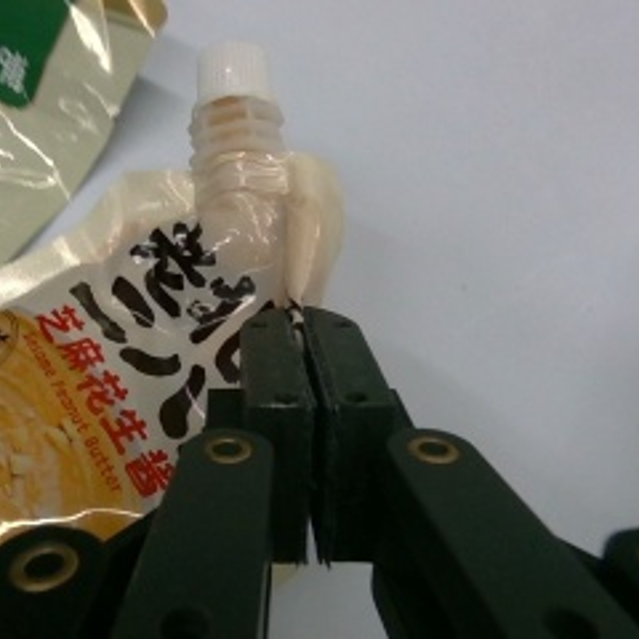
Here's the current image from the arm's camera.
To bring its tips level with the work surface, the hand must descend 3 centimetres.
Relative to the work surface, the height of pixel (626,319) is 0 centimetres.
